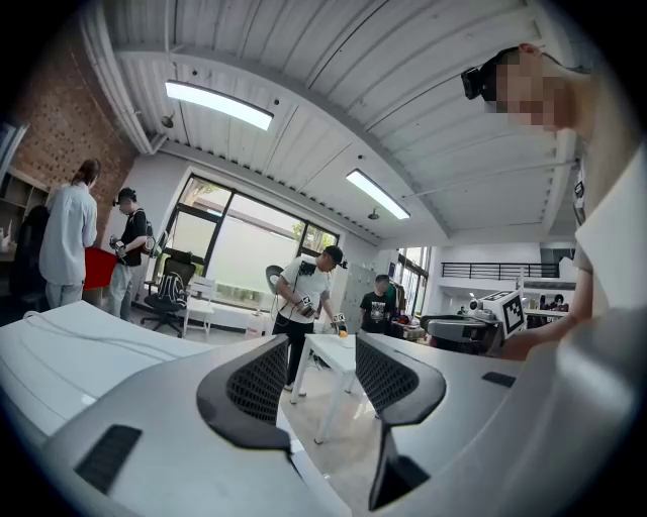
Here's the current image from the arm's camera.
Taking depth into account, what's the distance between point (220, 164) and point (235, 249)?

1.65 m

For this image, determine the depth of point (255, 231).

2.96 m

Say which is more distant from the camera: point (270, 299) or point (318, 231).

Point (318, 231)

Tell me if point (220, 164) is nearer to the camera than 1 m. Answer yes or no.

No

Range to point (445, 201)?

2.00 m

